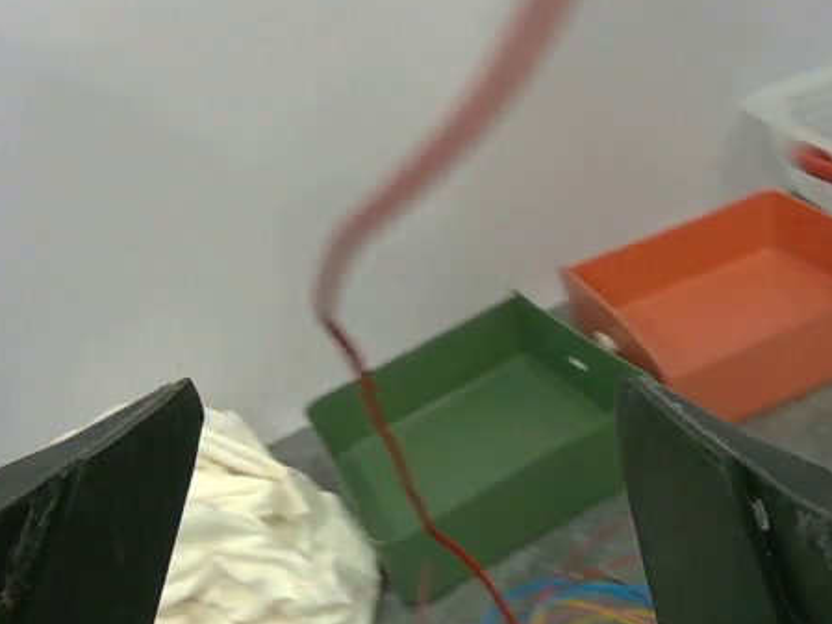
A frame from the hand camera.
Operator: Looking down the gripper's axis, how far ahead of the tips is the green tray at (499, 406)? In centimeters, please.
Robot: 22.7 centimeters
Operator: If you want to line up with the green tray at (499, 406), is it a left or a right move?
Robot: right
